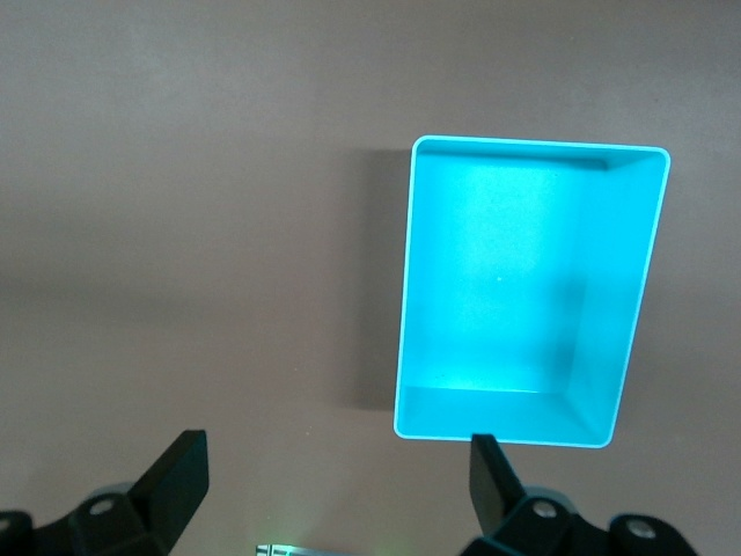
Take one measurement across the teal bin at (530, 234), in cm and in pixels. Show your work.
Actual size: about 25.2 cm
Edges: (404, 284), (640, 299)
Apparent size = sqrt((640 - 404)^2 + (299 - 284)^2) = 236 px
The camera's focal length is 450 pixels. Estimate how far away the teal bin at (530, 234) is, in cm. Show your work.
Distance from the camera = focal length * actual size / apparent size = 450 * 25.2 / 236 = 48.1 cm
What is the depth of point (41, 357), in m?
0.593
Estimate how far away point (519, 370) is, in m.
0.574
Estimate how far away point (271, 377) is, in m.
0.592
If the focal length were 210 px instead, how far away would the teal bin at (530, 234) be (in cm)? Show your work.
Distance from the camera = focal length * actual size / apparent size = 210 * 25.2 / 236 = 22.4 cm
